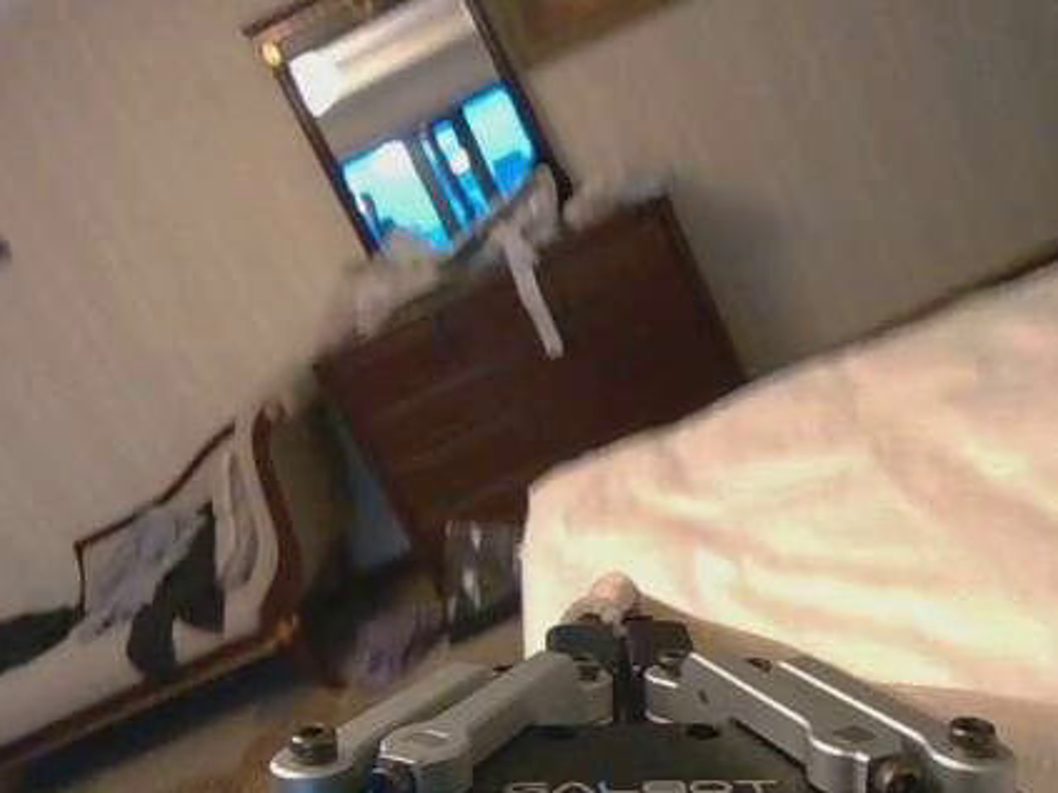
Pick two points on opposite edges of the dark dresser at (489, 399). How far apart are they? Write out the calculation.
Actual size ≈ 113.9 cm
Edge pixels: (373, 466), (699, 280)
Apparent size = √((699 - 373)² + (466 - 280)²) = 375 px
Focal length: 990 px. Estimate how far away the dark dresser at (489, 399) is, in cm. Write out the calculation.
Distance from the camera = focal length × actual size / apparent size = 990 × 113.9 / 375 = 300.7 cm
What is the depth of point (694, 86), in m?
3.304
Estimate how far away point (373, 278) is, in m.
2.988
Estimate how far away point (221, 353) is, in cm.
344.8
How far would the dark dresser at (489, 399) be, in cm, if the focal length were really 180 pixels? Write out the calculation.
Distance from the camera = focal length × actual size / apparent size = 180 × 113.9 / 375 = 54.7 cm
